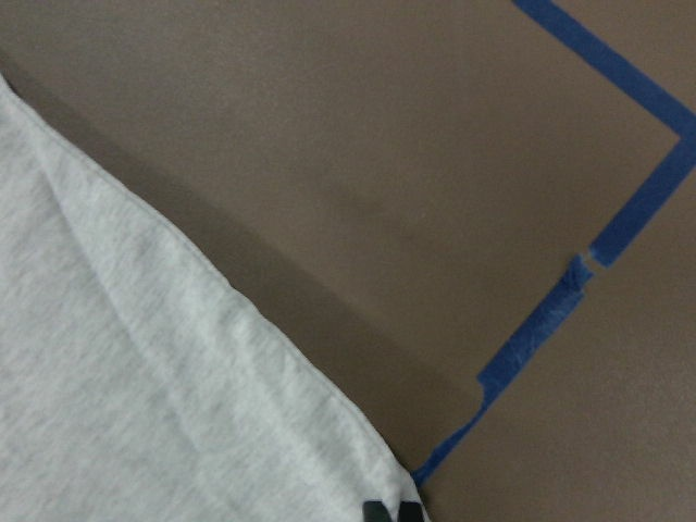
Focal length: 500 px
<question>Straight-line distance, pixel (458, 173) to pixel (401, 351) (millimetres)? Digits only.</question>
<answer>68</answer>
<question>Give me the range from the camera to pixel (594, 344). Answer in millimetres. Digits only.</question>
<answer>177</answer>
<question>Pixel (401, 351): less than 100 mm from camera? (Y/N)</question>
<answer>N.</answer>
